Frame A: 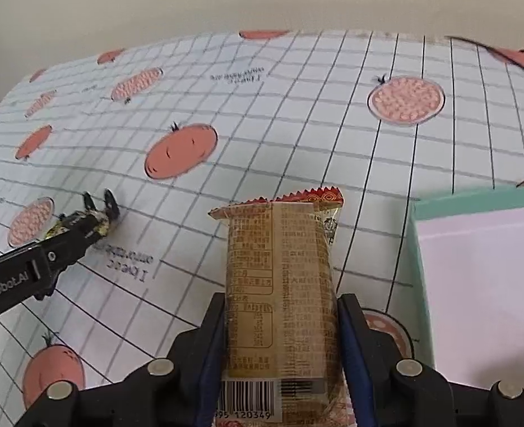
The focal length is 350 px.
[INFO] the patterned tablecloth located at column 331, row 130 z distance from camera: 255 mm
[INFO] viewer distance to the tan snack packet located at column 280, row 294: 109 mm
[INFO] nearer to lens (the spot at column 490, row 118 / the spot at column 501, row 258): The spot at column 501, row 258
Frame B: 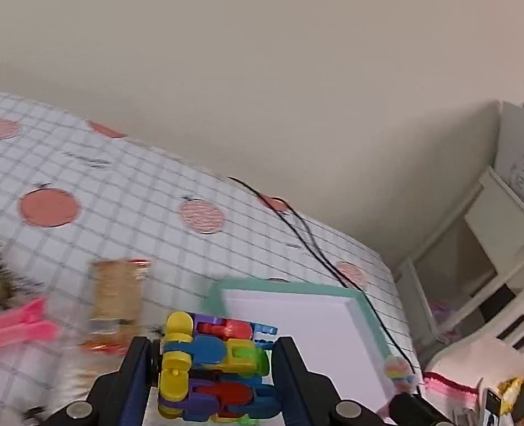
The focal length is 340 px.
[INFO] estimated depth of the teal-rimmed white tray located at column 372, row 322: 424 mm
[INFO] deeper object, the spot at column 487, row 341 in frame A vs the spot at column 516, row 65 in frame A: The spot at column 516, row 65 in frame A
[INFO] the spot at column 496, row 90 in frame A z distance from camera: 236 mm
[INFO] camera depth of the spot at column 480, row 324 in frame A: 143 mm
